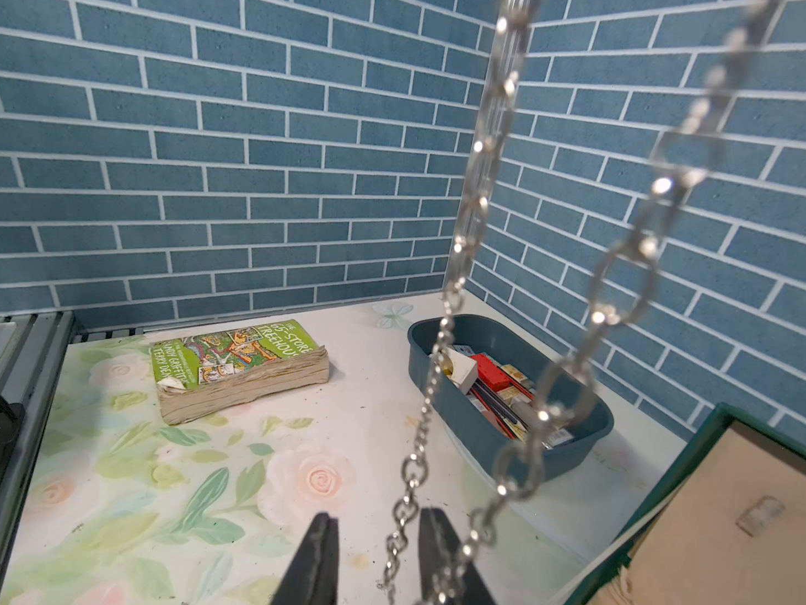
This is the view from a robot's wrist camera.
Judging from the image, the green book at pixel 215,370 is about 7.7 inches long.
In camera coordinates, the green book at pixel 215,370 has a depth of 17.4 inches.
